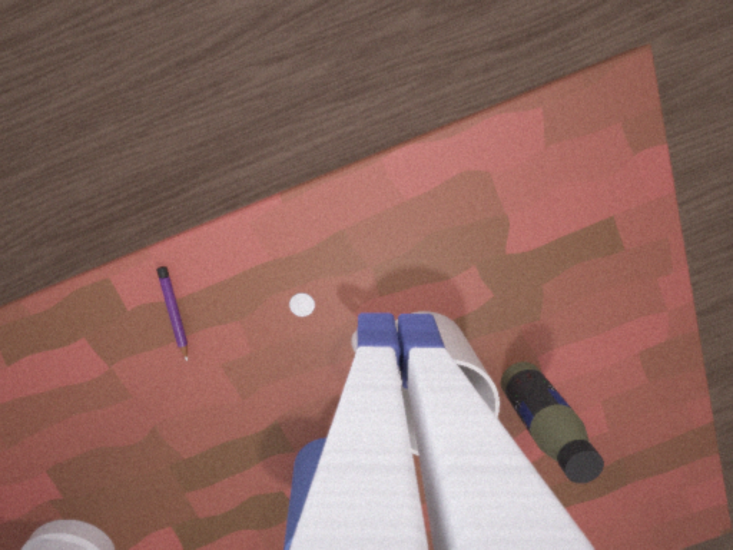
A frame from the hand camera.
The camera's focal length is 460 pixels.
Does the camera see the bottle at (551, 421) at a greater distance than the surface at (702, 93)?
Answer:
no
Is the surface at (282, 486) more distant from the camera than 300 mm?
Answer:
yes
Please report the distance between the lens and the pen at (172, 310). I need it in mm. Tell me briefly.
Answer:
About 407 mm from the camera.
Please report the distance between the lens and the coin at (302, 304). I need it in mm. Tell me briefly.
Answer:
Depth: 420 mm.
So how far away from us is the surface at (560, 106) in this picture? I need it in mm. Tell me briefly.
Answer:
Looks like 383 mm.
